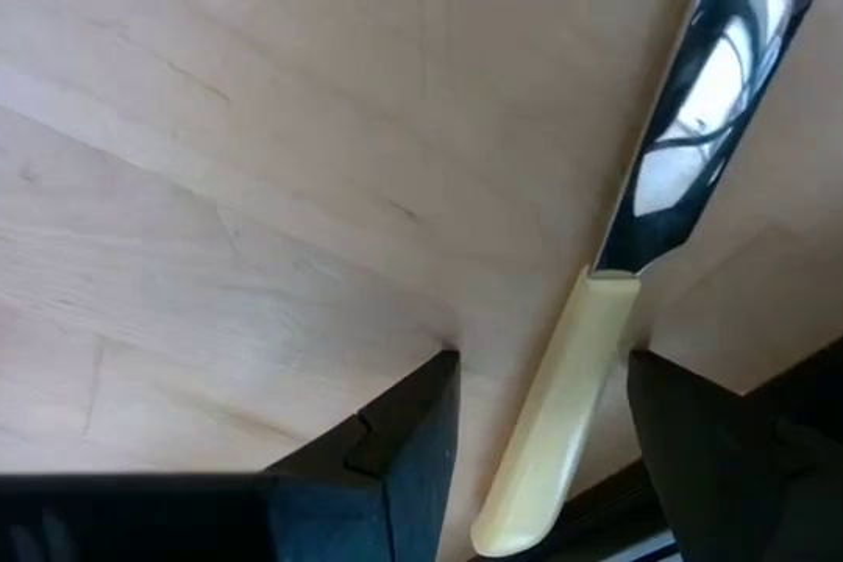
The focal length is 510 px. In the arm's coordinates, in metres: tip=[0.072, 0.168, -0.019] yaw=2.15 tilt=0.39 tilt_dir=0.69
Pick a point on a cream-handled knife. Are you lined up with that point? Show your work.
Cream-handled knife: pixel (578, 375)
Where the gripper would land: (543, 368)
Gap right in the image ~ 0.006 m
Gap up in the image ~ 0.004 m
Image right, in the arm's axes = (cos(yaw), sin(yaw)) = (cos(2.15), sin(2.15)) = (-0.547, 0.837)
Image up, in the arm's axes = (-sin(yaw), cos(yaw)) = (-0.837, -0.547)
Move = gap right * image right + gap up * image up = 0.006 * (-0.547, 0.837) + 0.004 * (-0.837, -0.547) = (-0.007, 0.003) m
Goal = tip + move = (0.072, 0.168) + (-0.007, 0.003) = (0.065, 0.171) m
Length of the move = sqrt((-0.007)**2 + 0.003**2) = 0.008 m
Lined up (within 0.02 m)? 0.008 < 0.02, so yes
